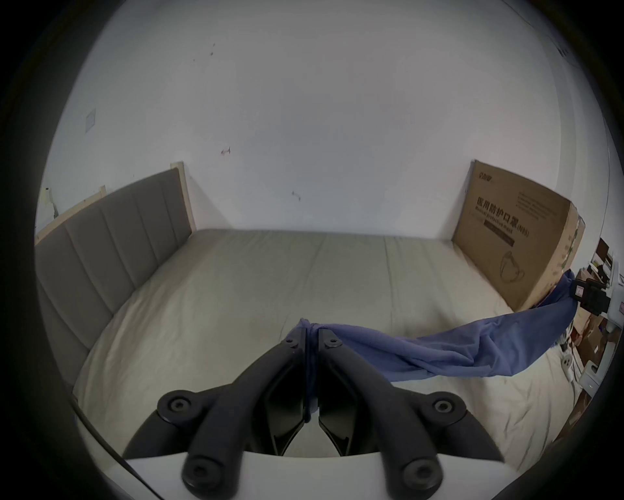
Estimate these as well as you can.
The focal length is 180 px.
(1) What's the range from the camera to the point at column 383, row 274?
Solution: I'd say 24.5 inches.
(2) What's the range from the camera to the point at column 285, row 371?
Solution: I'd say 2.7 inches.
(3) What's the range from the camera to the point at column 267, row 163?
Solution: I'd say 29.9 inches.
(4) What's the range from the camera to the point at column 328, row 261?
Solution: I'd say 26.8 inches.
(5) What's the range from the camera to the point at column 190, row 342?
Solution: I'd say 14.0 inches.
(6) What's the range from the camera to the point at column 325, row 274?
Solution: I'd say 24.2 inches.
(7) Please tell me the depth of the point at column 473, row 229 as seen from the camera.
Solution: It's 28.8 inches away.
